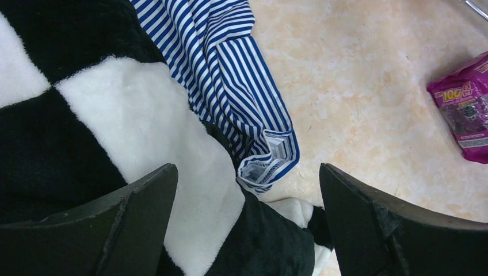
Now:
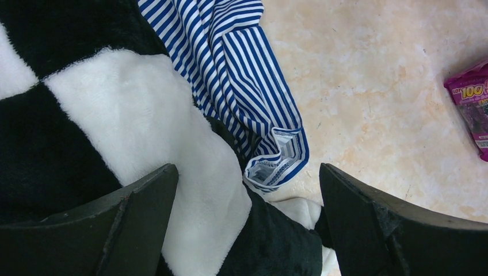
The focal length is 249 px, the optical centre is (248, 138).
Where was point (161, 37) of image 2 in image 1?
[159, 47]
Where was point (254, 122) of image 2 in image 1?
[247, 125]
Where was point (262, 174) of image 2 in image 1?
[255, 174]
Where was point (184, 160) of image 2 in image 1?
[182, 157]
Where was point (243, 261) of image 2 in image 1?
[237, 251]
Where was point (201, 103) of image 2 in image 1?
[196, 108]
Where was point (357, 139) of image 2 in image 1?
[346, 141]
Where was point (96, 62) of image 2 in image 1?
[102, 69]
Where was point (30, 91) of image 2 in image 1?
[43, 95]
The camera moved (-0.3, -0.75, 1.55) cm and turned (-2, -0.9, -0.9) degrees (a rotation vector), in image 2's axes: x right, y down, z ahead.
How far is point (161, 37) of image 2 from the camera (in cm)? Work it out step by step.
Match in image 1: (159, 47)
Lens distortion: small
Without the rotation = (159, 47) rotated by (2, 0.9, 0.9) degrees = (164, 36)
Parallax in x = 164 − 161 = 3 px, too small to triangulate
Estimated depth ≈ 28.8 cm
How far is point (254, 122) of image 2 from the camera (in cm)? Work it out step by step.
Match in image 1: (247, 125)
Lens distortion: small
Without the rotation = (247, 125) rotated by (2, 0.9, 0.9) degrees = (251, 116)
Parallax in y = 116 − 122 = -6 px, too small to triangulate
Estimated depth ≈ 28.6 cm
